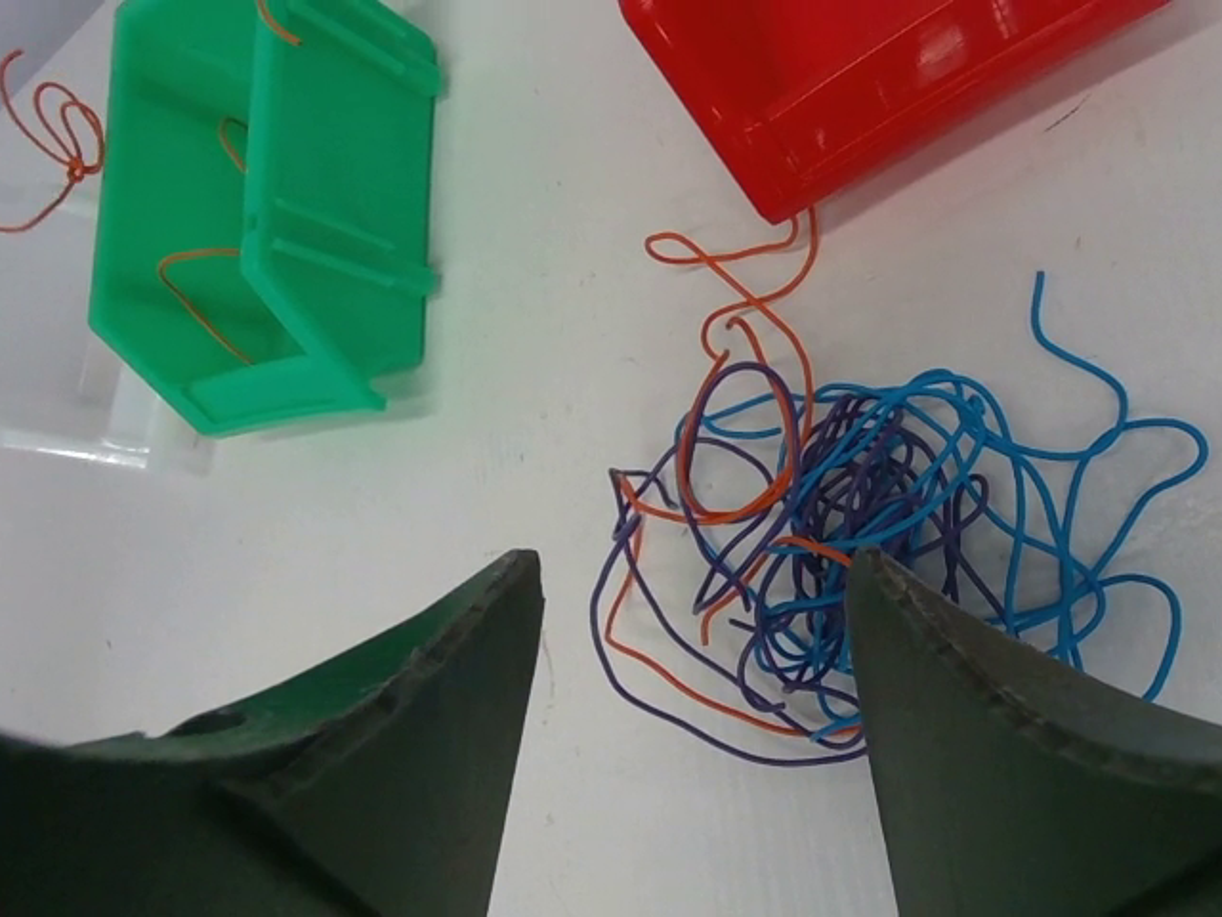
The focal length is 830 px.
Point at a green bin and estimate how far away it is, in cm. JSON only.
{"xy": [321, 104], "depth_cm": 30.0}
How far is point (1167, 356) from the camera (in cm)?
20.2
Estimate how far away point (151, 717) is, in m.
0.426
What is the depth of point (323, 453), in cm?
37.4
